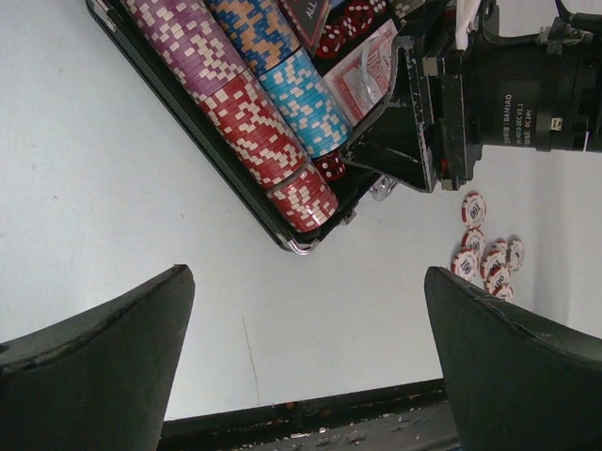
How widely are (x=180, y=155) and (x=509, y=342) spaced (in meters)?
0.236

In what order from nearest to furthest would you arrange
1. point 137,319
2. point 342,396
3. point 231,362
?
point 137,319 < point 231,362 < point 342,396

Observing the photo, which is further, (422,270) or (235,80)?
(422,270)

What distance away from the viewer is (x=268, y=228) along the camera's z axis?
29.0 cm

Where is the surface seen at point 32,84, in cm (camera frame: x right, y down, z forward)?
(-14.9, -7.9, 22.6)

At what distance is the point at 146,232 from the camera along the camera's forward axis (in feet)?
0.867

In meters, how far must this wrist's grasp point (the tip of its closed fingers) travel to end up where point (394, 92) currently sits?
0.126

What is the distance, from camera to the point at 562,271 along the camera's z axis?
22.18 inches

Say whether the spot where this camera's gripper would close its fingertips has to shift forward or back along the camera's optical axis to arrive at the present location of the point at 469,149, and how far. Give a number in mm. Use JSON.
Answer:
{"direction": "forward", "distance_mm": 72}

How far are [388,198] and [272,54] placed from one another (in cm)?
17.6

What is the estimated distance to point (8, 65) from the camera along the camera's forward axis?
0.221m

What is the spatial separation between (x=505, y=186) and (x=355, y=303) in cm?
25.2

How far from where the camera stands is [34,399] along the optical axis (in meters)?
0.066

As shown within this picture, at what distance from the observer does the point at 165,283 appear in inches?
4.84

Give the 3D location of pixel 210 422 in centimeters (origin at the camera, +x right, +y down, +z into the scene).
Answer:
(-6.7, 14.5, 29.8)

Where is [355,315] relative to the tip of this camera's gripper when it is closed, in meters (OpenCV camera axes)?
(0.047, 0.063, 0.214)

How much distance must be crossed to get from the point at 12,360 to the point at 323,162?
9.97 inches

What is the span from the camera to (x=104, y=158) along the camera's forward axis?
24.8 centimetres

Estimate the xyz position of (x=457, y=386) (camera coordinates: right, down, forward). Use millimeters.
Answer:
(45, 47, 115)

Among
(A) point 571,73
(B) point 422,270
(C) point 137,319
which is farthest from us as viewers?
(B) point 422,270

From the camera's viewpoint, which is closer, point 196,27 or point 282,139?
point 196,27

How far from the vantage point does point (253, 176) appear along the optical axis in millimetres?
269

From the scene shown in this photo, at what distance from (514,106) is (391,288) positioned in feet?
0.736

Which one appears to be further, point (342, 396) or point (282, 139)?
point (342, 396)

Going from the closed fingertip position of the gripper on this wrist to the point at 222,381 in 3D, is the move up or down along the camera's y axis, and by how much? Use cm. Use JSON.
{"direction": "down", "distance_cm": 9.7}

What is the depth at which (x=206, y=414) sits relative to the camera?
295mm

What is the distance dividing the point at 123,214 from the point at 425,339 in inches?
12.44
